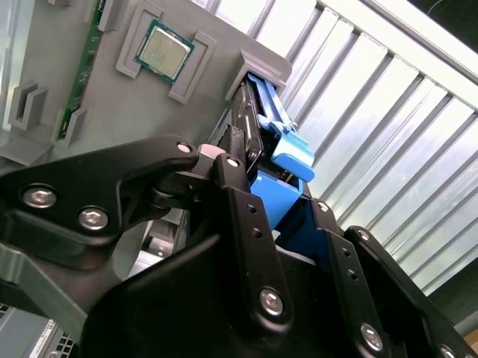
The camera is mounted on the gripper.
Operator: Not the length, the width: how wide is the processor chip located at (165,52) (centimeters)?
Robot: Approx. 3.6 centimeters.
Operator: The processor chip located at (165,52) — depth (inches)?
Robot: Approx. 9.4 inches.
